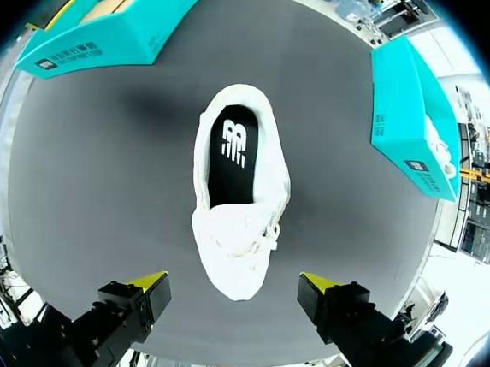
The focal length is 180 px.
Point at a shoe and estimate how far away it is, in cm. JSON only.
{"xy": [241, 178], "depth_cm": 22.1}
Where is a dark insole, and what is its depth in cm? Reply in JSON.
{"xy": [235, 131], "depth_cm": 20.6}
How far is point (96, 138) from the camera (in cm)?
21.7
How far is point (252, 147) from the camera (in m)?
0.212
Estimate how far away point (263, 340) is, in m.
0.347
